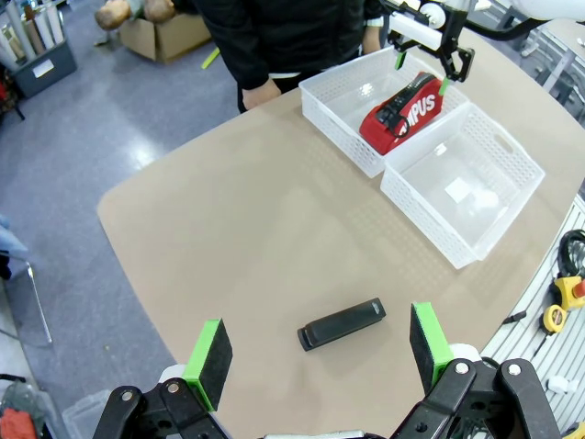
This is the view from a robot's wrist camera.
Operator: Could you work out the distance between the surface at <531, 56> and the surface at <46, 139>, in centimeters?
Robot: About 425.0 cm apart.
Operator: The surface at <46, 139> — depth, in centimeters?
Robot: The depth is 178.0 cm.
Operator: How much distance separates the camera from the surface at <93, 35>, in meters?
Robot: It's roughly 2.378 m from the lens.
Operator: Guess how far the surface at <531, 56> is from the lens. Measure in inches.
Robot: 95.6 in.
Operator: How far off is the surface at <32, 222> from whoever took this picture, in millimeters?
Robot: 1494 mm from the camera.
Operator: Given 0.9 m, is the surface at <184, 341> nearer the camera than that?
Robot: Yes.
